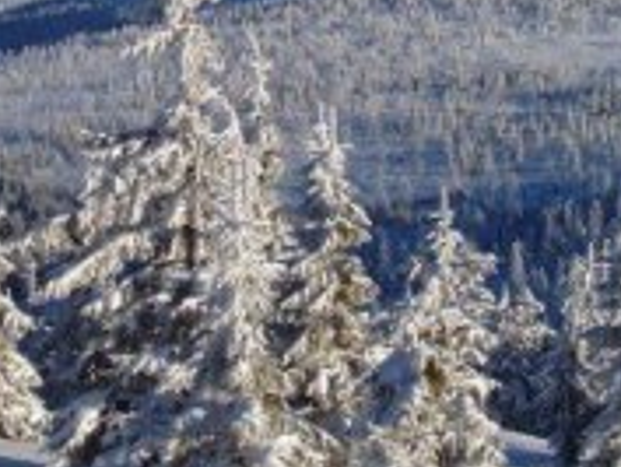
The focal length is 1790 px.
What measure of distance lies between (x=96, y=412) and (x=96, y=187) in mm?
4060

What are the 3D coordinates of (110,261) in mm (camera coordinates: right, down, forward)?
(-3497, 487, 31319)

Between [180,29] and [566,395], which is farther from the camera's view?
[566,395]

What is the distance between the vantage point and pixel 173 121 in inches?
1224

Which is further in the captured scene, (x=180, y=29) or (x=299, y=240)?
(x=299, y=240)

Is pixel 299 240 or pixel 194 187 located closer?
pixel 194 187

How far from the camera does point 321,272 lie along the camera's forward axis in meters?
34.4

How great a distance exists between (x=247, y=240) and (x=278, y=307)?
317 inches

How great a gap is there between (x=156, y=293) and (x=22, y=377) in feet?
59.7

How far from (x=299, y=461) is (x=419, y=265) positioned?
11011 millimetres

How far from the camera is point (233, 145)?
3033 cm

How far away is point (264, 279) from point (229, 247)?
761 millimetres

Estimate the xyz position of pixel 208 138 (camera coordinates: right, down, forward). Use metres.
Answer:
(-1.75, -1.63, 30.73)

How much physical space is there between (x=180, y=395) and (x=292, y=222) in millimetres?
8873

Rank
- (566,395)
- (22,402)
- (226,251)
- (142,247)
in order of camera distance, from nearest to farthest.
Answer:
1. (226,251)
2. (142,247)
3. (22,402)
4. (566,395)

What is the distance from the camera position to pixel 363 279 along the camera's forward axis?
34.6m

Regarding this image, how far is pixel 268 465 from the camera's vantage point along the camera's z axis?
85.8ft

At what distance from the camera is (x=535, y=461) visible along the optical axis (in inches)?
2660

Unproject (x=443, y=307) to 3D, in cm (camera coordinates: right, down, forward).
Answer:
(278, 153, 3798)

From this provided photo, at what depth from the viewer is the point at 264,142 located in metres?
34.8

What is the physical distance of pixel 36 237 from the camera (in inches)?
1299

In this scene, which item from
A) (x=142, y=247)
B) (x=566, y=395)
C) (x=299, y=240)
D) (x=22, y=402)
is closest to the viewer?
(x=142, y=247)

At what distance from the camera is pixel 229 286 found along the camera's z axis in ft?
86.6
